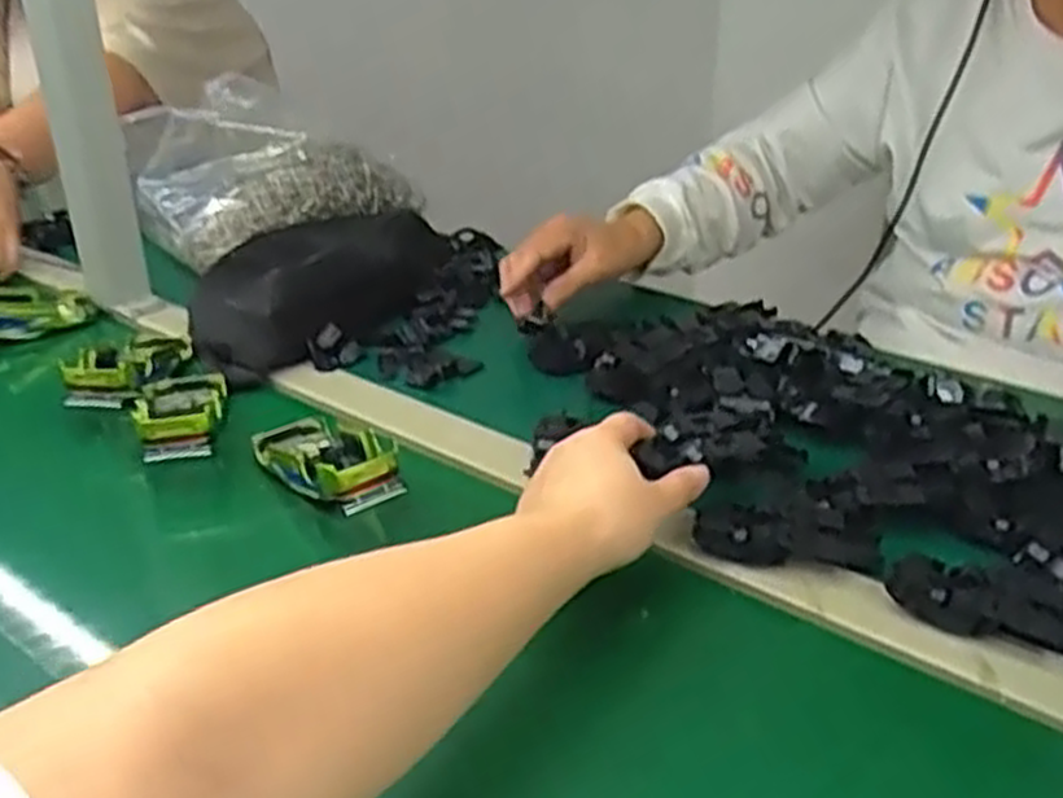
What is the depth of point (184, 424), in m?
0.682
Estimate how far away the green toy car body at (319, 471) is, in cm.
64.4
